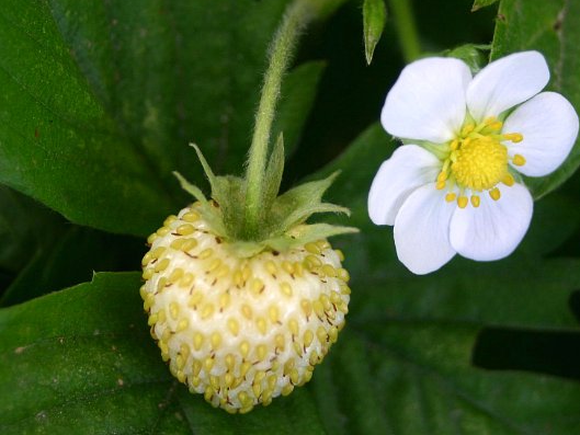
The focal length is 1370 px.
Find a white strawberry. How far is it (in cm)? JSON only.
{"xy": [246, 290], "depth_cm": 8.7}
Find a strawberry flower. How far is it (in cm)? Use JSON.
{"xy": [467, 157], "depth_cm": 9.3}
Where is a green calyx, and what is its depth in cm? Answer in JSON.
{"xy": [272, 212], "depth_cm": 9.0}
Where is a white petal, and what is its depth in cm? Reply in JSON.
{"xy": [428, 100], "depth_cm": 9.0}
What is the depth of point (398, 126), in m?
0.090
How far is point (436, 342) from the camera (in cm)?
11.1
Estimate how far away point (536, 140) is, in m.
0.095
